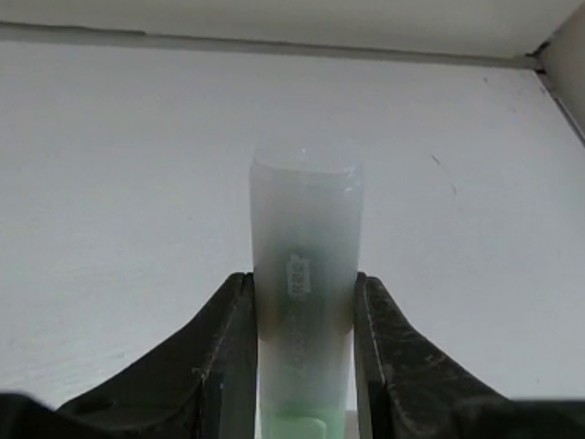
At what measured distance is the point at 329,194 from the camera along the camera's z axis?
12.6 centimetres

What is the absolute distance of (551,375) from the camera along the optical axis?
47.0cm

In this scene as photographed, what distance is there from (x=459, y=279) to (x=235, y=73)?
0.240 m

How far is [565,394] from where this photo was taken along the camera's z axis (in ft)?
1.533

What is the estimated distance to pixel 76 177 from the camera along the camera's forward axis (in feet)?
1.223

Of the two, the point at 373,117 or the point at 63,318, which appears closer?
the point at 63,318

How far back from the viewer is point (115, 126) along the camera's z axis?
0.405 m

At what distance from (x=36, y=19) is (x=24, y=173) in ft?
0.432

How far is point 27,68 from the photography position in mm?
398

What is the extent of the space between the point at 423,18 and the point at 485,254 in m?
0.247

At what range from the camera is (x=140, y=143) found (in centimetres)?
40.7

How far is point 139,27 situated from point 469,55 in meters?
0.394

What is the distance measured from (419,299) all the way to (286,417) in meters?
0.306

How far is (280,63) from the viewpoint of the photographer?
517 millimetres

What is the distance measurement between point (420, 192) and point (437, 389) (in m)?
0.446

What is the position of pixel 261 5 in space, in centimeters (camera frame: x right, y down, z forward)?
(-2.4, -17.3, 50.0)

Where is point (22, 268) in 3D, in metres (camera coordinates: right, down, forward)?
(-0.140, 0.025, 0.330)

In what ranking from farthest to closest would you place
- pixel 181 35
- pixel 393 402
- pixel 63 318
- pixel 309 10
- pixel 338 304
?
pixel 309 10 → pixel 181 35 → pixel 63 318 → pixel 338 304 → pixel 393 402

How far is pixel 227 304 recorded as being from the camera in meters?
0.120

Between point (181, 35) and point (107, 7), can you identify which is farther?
point (181, 35)

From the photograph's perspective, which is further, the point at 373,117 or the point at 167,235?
the point at 373,117

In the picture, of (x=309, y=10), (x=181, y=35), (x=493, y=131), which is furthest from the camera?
(x=493, y=131)

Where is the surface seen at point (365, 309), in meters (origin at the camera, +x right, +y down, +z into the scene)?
(0.014, 0.017, 0.117)
